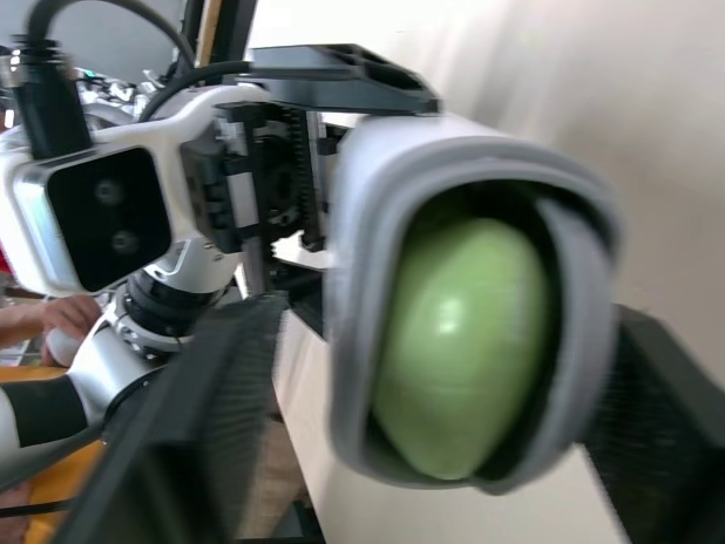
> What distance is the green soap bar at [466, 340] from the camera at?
Along the camera's viewing axis, the green soap bar at [466, 340] is 2.5 inches out.
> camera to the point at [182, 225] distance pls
The z-distance from the camera to the point at [182, 225] is 6.8 inches.
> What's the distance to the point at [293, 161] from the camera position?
From the viewpoint of this photo, the point at [293, 161] is 6.6 inches away.
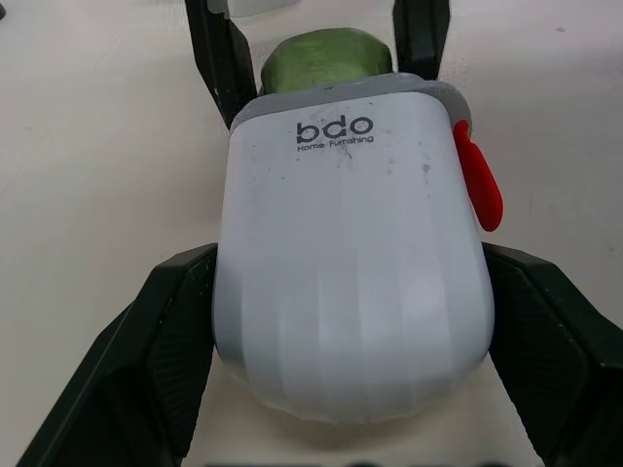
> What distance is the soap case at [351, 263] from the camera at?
Along the camera's viewing axis, the soap case at [351, 263] is 2.9 inches out.
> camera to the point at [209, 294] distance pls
The z-distance from the camera to the point at [209, 294] is 3.3 inches.
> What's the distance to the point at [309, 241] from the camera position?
From the viewpoint of this photo, the point at [309, 241] is 3.1 inches away.
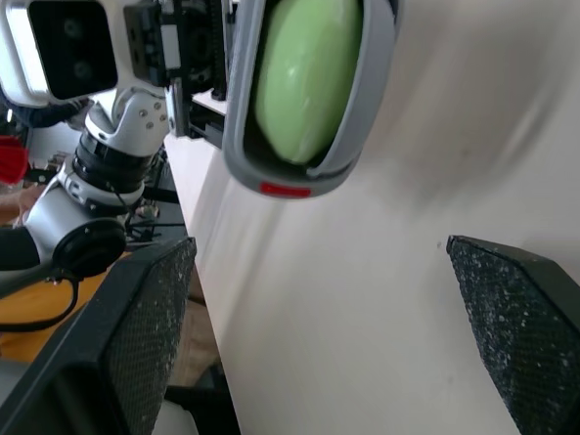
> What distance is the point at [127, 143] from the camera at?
Along the camera's viewing axis, the point at [127, 143] is 11.4 inches out.
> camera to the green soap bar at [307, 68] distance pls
The z-distance from the camera to the green soap bar at [307, 68] is 3.3 inches.
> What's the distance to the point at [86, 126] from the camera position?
From the viewpoint of this photo, the point at [86, 126] is 11.8 inches away.
